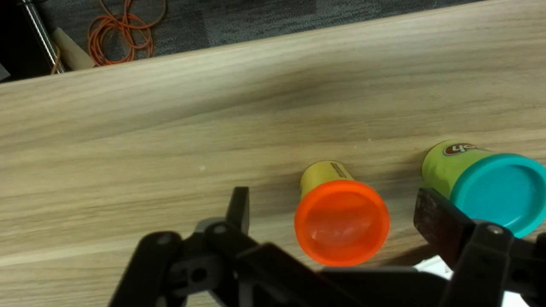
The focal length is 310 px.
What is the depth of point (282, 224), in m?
0.229
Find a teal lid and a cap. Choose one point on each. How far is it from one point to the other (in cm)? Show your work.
Teal lid: pixel (499, 189), depth ≈ 16.5 cm
Cap: pixel (342, 222), depth ≈ 16.9 cm
Gap in the image plane ≈ 8.4 cm
Depth gap = 16.9 − 16.5 = 0.4 cm
Total distance = √(gap in the image plane² + depth gap²) = √(8.4² + 0.4²) = 8.4 cm
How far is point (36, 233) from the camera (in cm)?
23.2
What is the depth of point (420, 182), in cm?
21.8
